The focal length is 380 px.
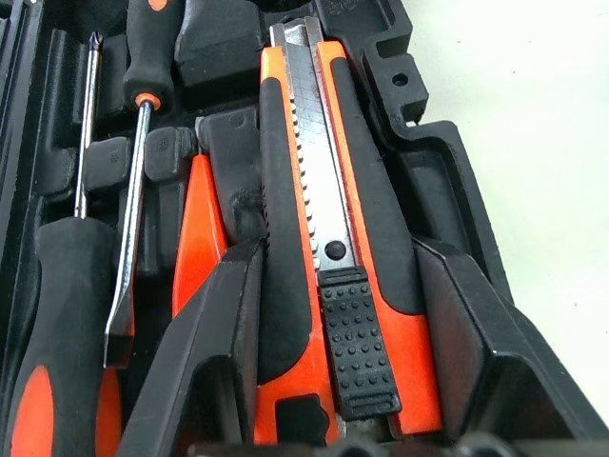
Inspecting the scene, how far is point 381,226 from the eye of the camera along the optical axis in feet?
0.331

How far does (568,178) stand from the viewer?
126mm

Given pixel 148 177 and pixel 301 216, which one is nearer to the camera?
pixel 301 216

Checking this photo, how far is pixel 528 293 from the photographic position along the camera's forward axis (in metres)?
0.113

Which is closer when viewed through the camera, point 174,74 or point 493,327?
point 493,327

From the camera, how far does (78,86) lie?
15.7cm

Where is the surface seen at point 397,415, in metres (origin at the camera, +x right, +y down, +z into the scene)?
(0.019, 0.037, 0.076)

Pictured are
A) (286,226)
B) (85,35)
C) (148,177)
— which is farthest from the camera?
(85,35)

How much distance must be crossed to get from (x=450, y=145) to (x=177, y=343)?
8.6 centimetres

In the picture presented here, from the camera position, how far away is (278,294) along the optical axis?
0.290 ft

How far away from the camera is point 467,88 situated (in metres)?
0.145

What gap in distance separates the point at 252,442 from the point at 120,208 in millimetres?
87

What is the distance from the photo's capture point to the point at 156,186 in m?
0.125

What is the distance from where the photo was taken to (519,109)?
0.139 m

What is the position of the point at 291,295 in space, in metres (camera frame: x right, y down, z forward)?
(-0.003, 0.015, 0.088)

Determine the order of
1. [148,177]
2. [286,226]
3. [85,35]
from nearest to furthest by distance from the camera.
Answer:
[286,226] → [148,177] → [85,35]

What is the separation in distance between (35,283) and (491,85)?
0.174 meters

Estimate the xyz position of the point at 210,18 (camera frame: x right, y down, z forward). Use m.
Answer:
(-0.036, -0.084, 0.147)

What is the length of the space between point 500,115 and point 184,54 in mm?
121

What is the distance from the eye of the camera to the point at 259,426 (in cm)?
7.6

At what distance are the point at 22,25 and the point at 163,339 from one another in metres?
0.175

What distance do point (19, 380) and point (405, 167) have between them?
0.119 meters

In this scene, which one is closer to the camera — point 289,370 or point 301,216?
point 289,370
